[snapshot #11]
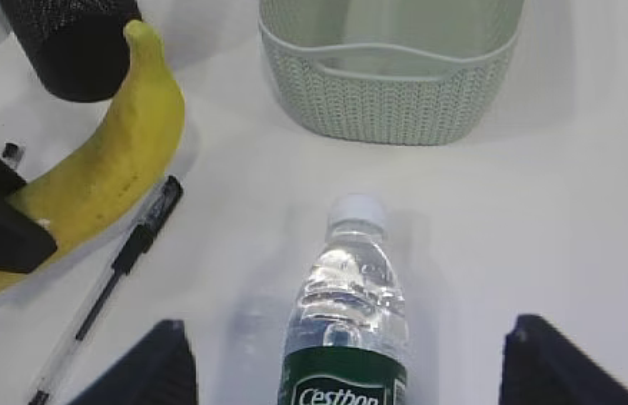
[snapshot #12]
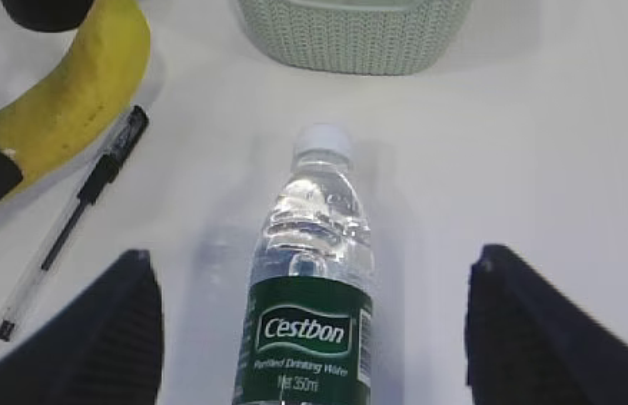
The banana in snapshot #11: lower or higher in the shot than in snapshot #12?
lower

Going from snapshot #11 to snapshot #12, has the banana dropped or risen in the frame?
risen

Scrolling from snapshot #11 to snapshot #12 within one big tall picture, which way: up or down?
down

